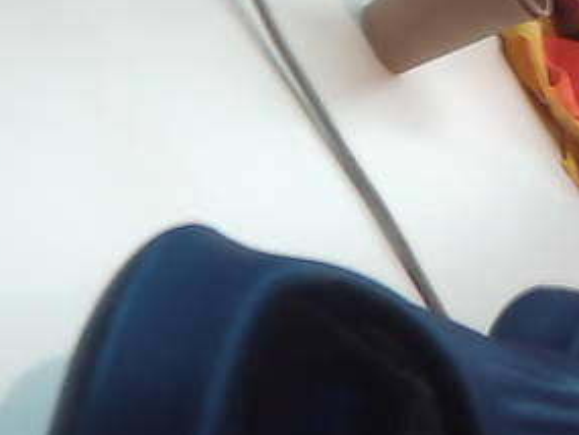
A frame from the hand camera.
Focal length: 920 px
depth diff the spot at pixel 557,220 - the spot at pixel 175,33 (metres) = 0.344
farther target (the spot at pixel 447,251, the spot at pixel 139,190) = spot at pixel 447,251
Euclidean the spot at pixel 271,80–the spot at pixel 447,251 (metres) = 0.176
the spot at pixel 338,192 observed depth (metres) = 0.527
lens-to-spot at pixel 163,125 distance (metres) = 0.419
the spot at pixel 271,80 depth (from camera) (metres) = 0.515
